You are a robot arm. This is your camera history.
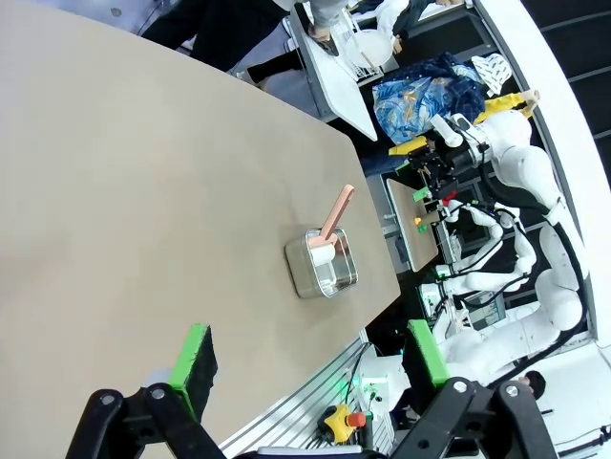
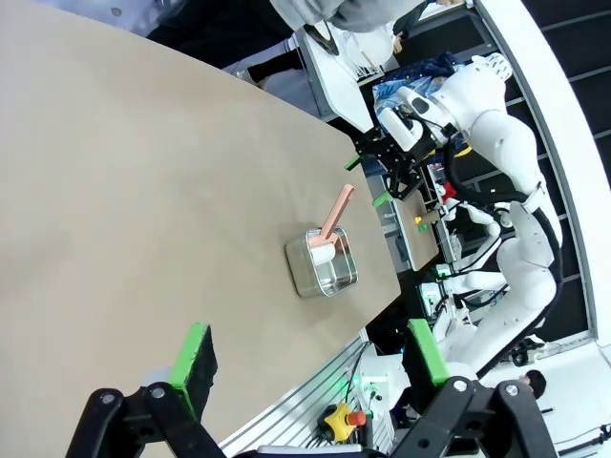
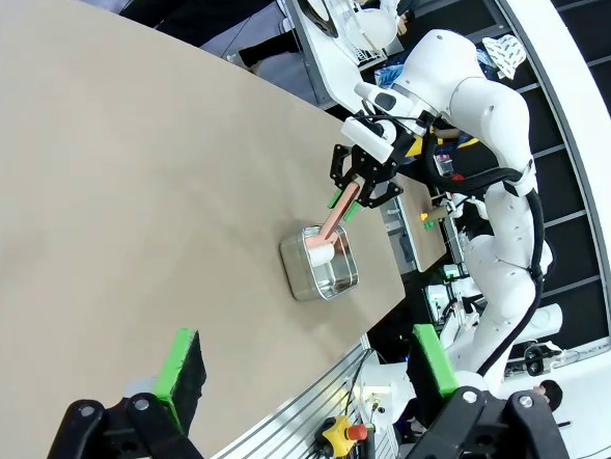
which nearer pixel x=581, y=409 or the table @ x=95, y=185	the table @ x=95, y=185
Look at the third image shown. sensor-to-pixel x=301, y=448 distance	0.72m
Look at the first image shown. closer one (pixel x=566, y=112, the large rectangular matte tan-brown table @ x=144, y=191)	the large rectangular matte tan-brown table @ x=144, y=191
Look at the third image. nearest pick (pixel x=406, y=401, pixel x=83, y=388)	pixel x=83, y=388
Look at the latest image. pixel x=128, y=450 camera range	0.09m
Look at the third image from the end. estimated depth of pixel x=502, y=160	0.68m
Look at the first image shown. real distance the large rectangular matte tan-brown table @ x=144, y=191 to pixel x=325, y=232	0.35m
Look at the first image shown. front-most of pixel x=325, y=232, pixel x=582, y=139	pixel x=325, y=232
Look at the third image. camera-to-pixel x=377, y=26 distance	1.71m
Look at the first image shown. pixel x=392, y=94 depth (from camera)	1.75m
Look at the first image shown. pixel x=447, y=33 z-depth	3.96m
